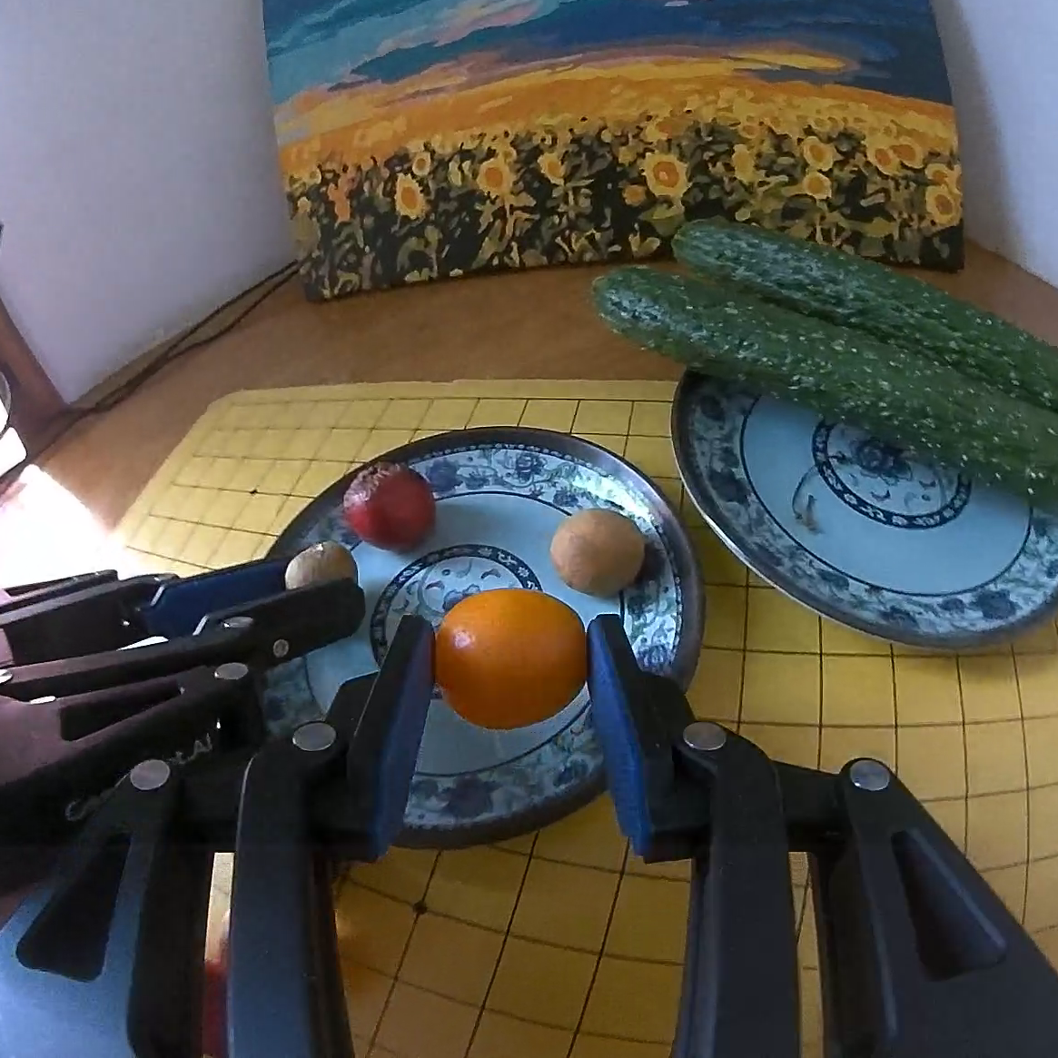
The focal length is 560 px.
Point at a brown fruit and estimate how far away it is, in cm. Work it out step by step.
Location: (595, 548)
Opposite edges: (552, 540), (642, 563)
Span in pixels = sqrt((642 - 552)^2 + (563 - 540)^2) = 93 px
True span ≈ 2.6 cm
Depth = focal length * true span / span in pixels = 560 * 2.6 / 93 = 15.7 cm
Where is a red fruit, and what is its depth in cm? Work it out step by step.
Location: (388, 502)
Opposite edges: (357, 474), (422, 538)
Span in pixels = sqrt((422 - 357)^2 + (538 - 474)^2) = 91 px
True span ≈ 3.1 cm
Depth = focal length * true span / span in pixels = 560 * 3.1 / 91 = 19.1 cm
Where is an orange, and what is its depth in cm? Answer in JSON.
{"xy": [509, 649], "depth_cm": 10.8}
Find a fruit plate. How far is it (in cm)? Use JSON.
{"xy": [504, 486], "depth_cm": 20.4}
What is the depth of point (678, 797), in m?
0.066
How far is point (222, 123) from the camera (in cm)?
35.9
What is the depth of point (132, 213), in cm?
36.7
